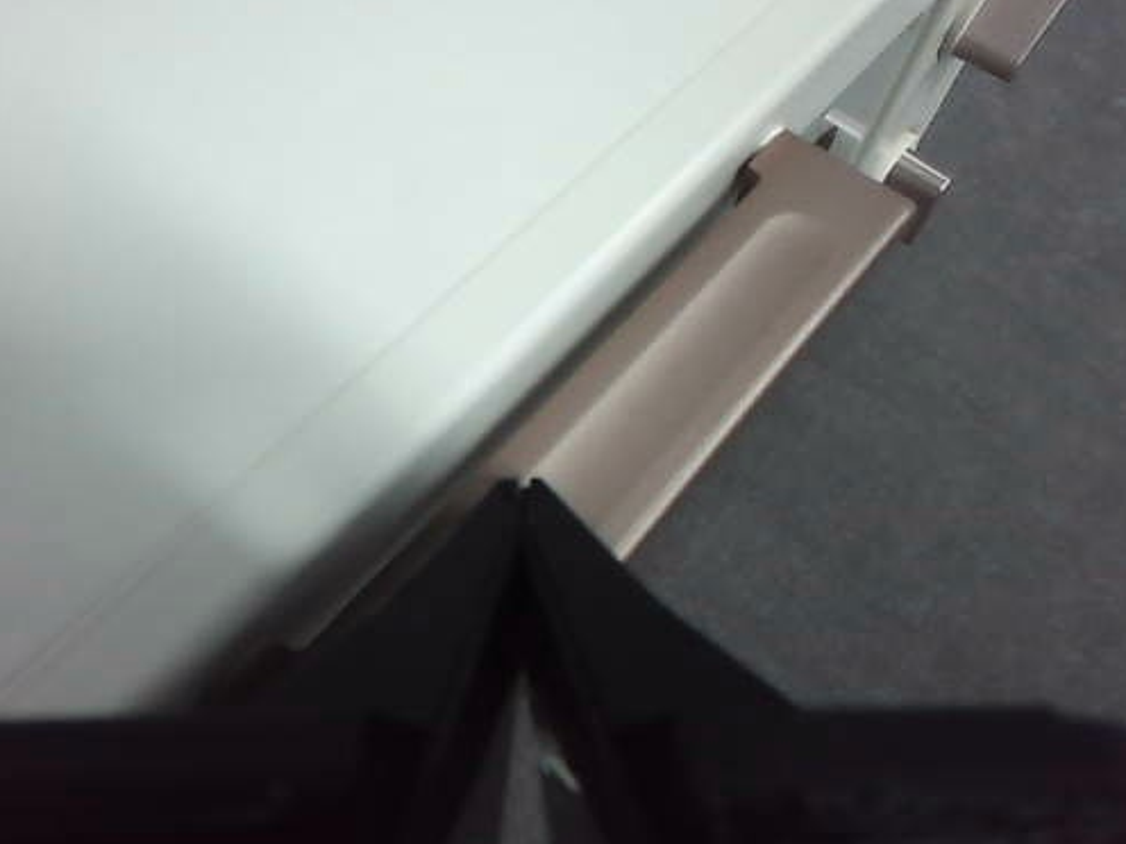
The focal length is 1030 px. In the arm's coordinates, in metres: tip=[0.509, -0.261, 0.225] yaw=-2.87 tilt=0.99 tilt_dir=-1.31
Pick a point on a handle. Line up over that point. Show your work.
Handle: at (707, 352)
Spot straight below the gripper: (527, 561)
Gap right in the picture ≈ 0.028 m
Gap up in the picture ≈ 0.037 m
Picture right, in the arm's axes = (cos(yaw), sin(yaw)) = (cos(-2.87), sin(-2.87)) = (-0.963, -0.268)
Picture up, in the arm's axes = (-sin(yaw), cos(yaw)) = (0.268, -0.963)
Move = gap right × picture right + gap up × picture up = 0.028 × (-0.963, -0.268) + 0.037 × (0.268, -0.963) = (-0.017, -0.043) m
Goal = tip + move = (0.509, -0.261) + (-0.017, -0.043) = (0.492, -0.304) m
Length of the move = √((-0.017)² + (-0.043)²) = 0.046 m
Lined up already (within 0.02 m)? 0.046 ≥ 0.02, so no
